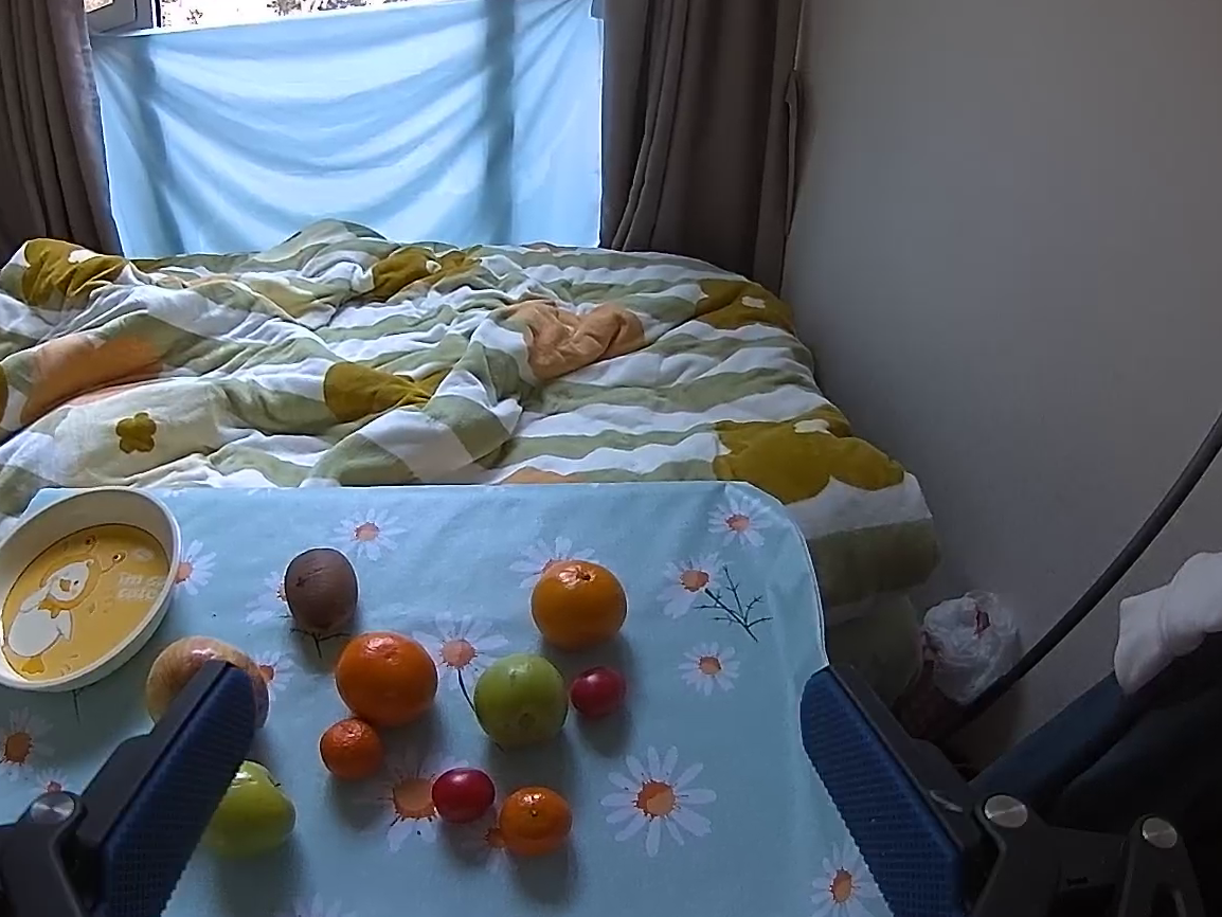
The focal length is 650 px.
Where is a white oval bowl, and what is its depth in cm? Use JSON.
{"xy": [84, 510], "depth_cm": 46.5}
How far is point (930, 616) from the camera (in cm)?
76.3
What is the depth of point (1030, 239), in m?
0.60
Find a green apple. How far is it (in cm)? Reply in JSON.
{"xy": [519, 691], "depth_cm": 33.7}
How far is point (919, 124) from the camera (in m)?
0.78
